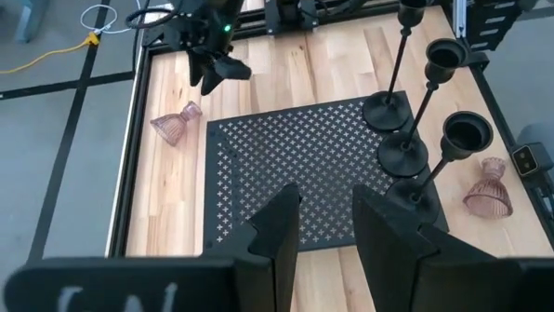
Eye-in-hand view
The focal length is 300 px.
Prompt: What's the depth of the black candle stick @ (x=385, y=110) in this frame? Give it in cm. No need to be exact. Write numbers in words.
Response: forty-five centimetres

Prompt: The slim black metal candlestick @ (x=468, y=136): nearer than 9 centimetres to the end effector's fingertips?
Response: no

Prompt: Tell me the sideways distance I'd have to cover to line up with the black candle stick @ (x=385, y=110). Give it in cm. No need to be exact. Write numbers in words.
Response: twelve centimetres right

